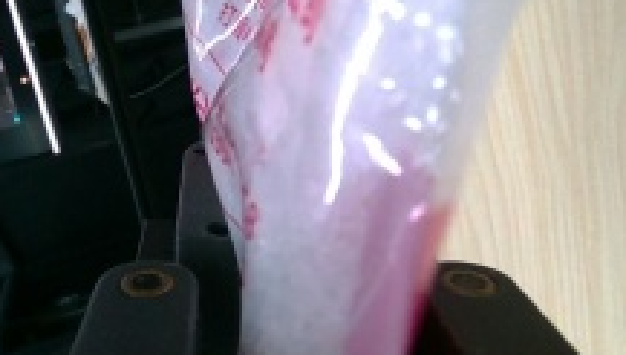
Is the point at 203,209 or is the point at 535,324 the farther one from the camera? The point at 203,209
I want to know how far the point at 321,266 is from the camera. 7.2 centimetres
What is the true 3D distance from the point at 128,238 to the point at 535,324? 198.9 centimetres
Measure how far the point at 76,76 and the point at 321,266 are from each other. 179.9 centimetres
